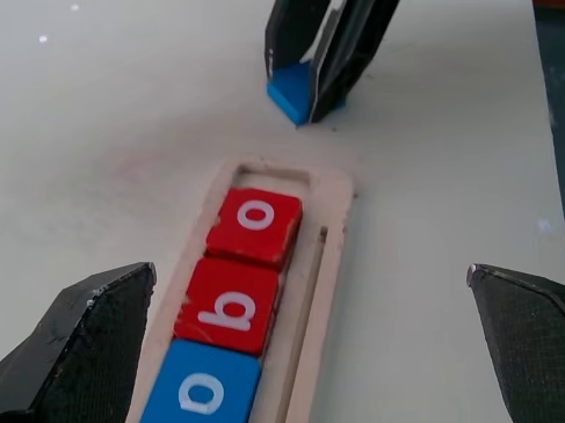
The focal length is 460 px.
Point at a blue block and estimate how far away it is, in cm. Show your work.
Pixel: (200, 400)
Opposite edges: (154, 384), (250, 411)
Apparent size = √((250 - 154)² + (411 - 384)²) = 100 px
Physical size ≈ 3.2 cm
Depth = focal length × physical size / apparent size = 460 × 3.2 / 100 = 14.7 cm
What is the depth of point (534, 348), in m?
0.08
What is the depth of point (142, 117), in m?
0.23
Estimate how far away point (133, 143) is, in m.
0.22
